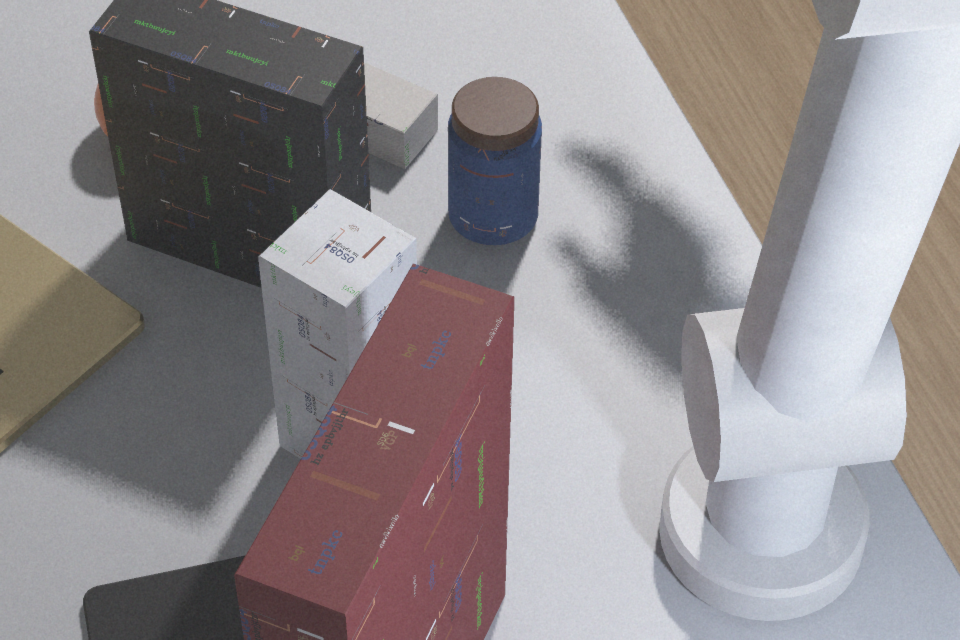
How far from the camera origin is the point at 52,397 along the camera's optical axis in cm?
144.5

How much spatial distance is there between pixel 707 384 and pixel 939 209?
1.287 meters

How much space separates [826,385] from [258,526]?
40.7 centimetres

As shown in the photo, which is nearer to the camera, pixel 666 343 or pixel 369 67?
pixel 666 343

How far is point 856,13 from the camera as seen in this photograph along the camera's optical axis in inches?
33.91

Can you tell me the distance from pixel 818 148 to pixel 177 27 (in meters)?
0.525

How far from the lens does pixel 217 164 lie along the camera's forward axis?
4.699 ft

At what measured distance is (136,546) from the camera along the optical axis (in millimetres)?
1384

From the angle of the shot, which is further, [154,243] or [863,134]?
[154,243]

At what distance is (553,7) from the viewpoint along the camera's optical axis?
1.700 m

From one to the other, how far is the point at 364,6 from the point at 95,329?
378mm

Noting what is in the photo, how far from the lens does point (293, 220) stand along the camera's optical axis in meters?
1.443

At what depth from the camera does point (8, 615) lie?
1.352 meters

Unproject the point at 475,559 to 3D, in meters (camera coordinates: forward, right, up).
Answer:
(1.243, -0.003, -0.138)

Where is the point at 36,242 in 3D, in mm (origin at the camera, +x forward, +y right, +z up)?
(1528, -315, 55)

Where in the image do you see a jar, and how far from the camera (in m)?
[494, 160], 1.469 m

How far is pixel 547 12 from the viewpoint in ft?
5.567

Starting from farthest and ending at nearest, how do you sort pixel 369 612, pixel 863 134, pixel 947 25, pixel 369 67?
pixel 369 67 > pixel 369 612 > pixel 863 134 > pixel 947 25
